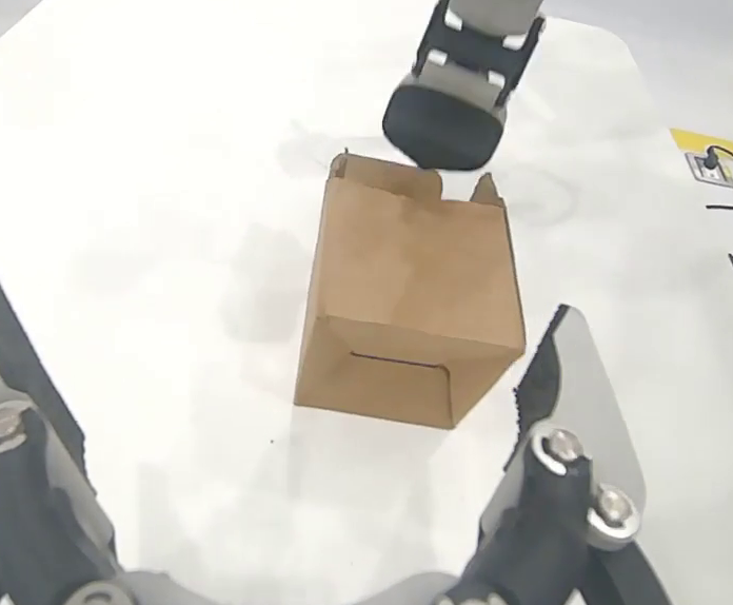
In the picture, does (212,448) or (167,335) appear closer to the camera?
(212,448)

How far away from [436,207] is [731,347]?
23.3cm

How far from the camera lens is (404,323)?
191 millimetres

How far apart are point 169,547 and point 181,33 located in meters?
0.426

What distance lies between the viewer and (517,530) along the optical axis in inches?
3.00

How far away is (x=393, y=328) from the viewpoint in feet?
0.627

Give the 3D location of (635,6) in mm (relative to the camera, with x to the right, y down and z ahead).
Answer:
(1160, -1270, 2231)

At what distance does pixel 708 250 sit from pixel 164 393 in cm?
38.8

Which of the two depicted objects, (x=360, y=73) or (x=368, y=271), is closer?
(x=368, y=271)

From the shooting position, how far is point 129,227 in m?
0.289

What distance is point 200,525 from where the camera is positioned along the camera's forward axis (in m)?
0.202

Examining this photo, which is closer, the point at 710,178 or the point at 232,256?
the point at 232,256

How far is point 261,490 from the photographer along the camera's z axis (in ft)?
0.715

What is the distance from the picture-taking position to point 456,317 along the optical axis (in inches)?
7.82

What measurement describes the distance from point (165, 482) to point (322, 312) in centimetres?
10.4

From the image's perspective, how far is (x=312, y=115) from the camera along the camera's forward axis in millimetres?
391

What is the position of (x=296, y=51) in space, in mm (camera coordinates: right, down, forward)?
(-62, -229, 445)
